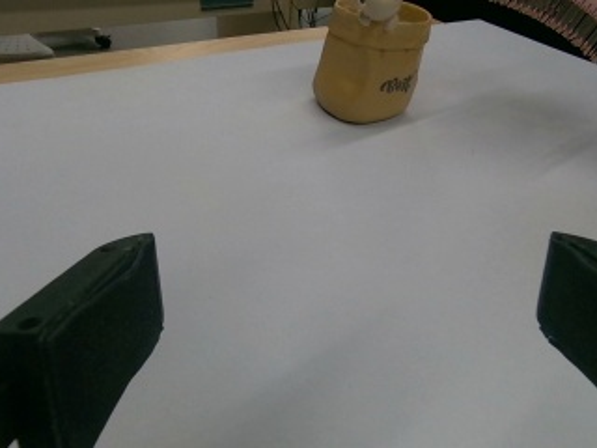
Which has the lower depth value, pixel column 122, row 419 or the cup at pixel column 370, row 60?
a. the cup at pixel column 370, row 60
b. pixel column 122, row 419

b.

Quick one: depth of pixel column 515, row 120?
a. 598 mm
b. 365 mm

b.

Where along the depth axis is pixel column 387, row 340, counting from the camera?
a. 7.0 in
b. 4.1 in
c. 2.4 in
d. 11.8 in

a.

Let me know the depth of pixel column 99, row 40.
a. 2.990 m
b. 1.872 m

b.

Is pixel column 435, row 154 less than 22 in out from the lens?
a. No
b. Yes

b.

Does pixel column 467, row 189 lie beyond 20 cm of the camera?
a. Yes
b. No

a.

